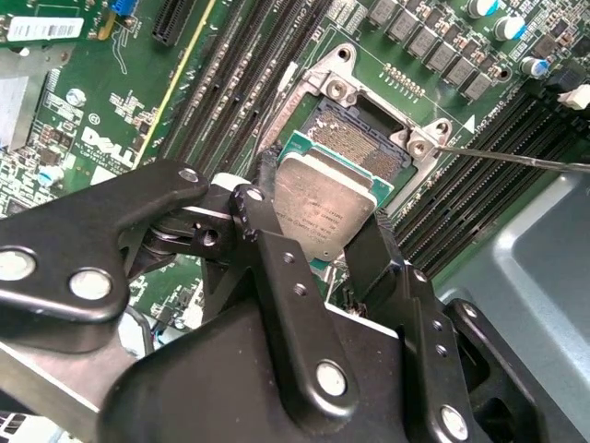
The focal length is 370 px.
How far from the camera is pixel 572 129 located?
0.159 meters

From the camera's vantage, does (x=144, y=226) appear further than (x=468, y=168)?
No

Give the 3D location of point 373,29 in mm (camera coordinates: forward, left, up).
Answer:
(150, -33, 79)

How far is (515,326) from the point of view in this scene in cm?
15.8

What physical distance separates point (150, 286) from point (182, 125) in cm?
10.5

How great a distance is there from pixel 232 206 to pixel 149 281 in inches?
5.35

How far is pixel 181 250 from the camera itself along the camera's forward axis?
103mm

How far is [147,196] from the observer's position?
8.9 cm

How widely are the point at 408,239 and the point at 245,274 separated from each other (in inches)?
4.98

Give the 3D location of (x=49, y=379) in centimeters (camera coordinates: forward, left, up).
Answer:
(5.4, 3.7, -2.4)

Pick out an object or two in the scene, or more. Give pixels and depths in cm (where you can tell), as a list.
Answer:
- thin wire locking lever (515, 158)
- cpu (323, 207): 14.5 cm

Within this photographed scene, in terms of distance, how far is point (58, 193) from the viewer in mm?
193

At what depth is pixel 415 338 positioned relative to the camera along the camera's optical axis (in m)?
0.088

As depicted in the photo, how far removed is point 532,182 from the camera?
0.175 metres

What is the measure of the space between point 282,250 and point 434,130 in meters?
0.116

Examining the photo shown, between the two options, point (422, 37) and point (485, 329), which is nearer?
point (485, 329)

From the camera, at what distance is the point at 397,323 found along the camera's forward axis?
4.03 inches

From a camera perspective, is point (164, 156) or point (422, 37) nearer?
point (422, 37)
